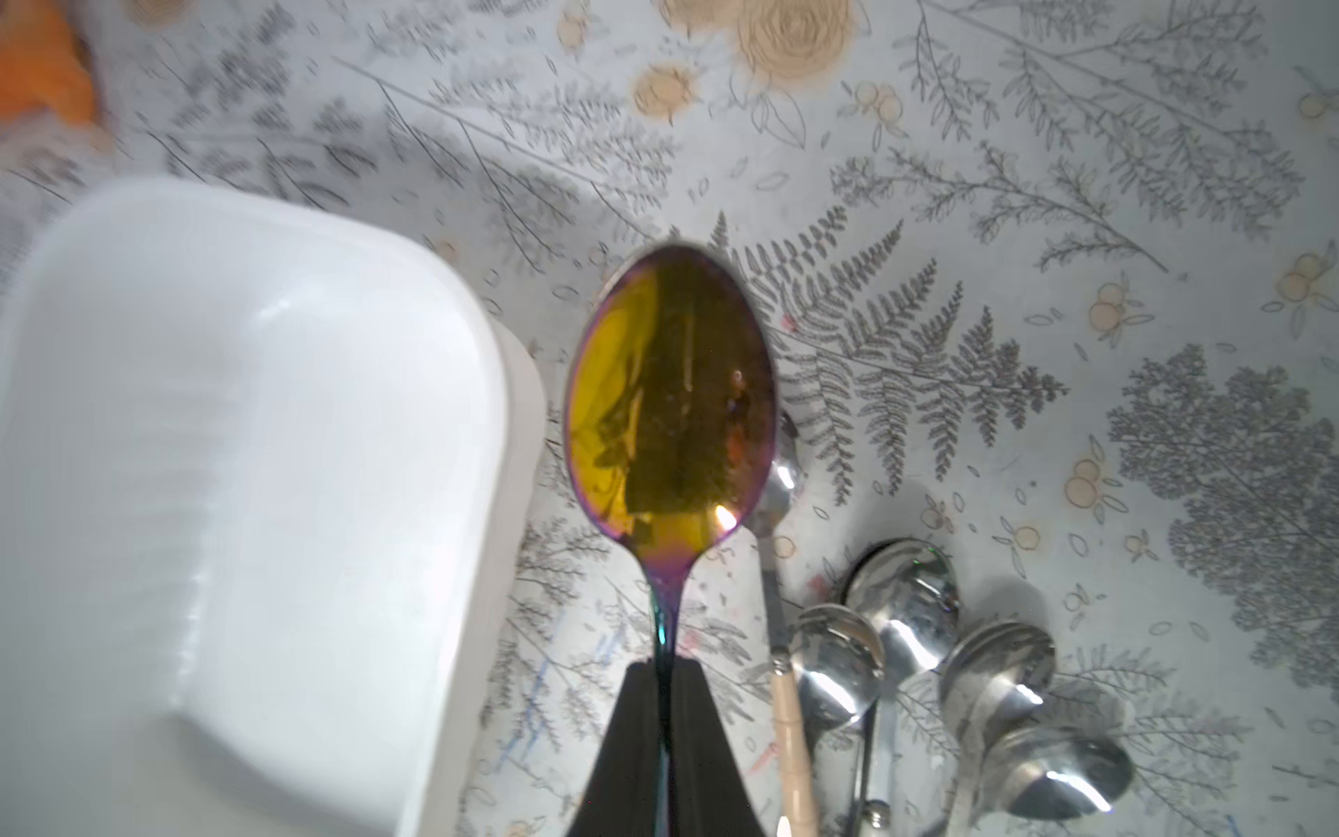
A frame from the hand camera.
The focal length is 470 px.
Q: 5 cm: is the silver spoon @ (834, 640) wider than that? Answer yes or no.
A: no
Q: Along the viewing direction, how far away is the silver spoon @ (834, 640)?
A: roughly 16 cm
